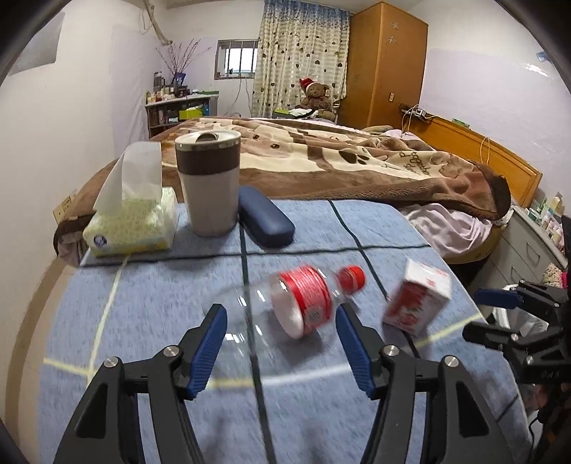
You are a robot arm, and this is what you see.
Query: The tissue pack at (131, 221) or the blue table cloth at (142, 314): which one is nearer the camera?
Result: the blue table cloth
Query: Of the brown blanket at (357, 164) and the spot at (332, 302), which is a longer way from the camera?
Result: the brown blanket at (357, 164)
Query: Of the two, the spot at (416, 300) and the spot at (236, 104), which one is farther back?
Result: the spot at (236, 104)
